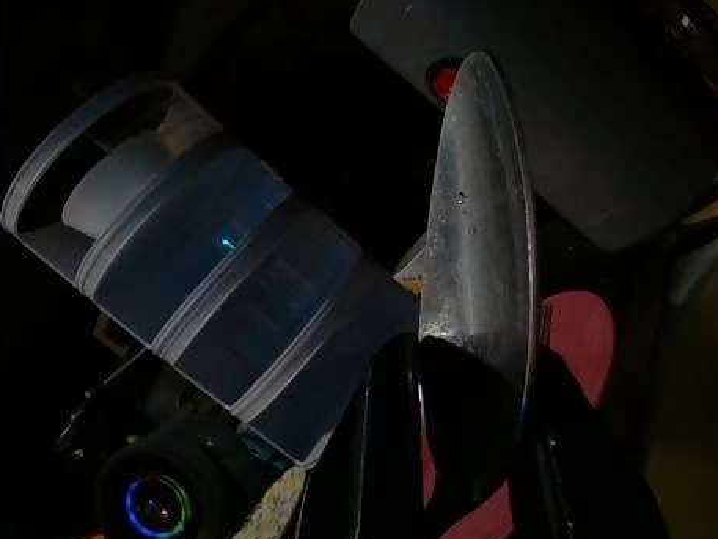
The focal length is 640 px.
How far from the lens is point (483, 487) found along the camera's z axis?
0.296 ft

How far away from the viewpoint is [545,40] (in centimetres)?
35.9

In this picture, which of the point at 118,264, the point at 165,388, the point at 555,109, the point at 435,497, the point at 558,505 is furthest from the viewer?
the point at 165,388

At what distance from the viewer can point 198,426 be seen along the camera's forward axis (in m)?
0.708

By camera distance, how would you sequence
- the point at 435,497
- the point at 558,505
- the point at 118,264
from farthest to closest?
the point at 118,264, the point at 435,497, the point at 558,505

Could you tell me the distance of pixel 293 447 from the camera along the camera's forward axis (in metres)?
0.641

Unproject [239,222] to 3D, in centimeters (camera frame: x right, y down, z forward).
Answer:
(-11.6, -4.7, 63.1)

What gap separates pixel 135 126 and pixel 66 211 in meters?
0.107

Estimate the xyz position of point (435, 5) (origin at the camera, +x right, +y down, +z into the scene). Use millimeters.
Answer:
(45, -155, 365)

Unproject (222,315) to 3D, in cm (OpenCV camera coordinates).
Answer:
(-13.0, 4.3, 62.0)

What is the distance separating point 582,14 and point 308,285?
0.364 m

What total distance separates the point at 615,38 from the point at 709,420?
226mm

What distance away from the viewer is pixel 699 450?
1.044 ft

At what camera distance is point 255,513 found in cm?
63.1

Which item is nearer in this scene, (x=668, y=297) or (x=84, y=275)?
(x=668, y=297)

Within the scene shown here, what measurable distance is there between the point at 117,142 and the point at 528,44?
1.437 ft

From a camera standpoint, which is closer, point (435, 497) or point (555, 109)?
point (435, 497)

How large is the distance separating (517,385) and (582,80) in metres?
0.324

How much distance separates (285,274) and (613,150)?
1.148 feet

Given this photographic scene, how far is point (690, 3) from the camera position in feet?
1.130

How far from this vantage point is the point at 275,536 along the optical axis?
20.56 inches

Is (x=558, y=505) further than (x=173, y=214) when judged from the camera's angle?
No

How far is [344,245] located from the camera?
668 millimetres
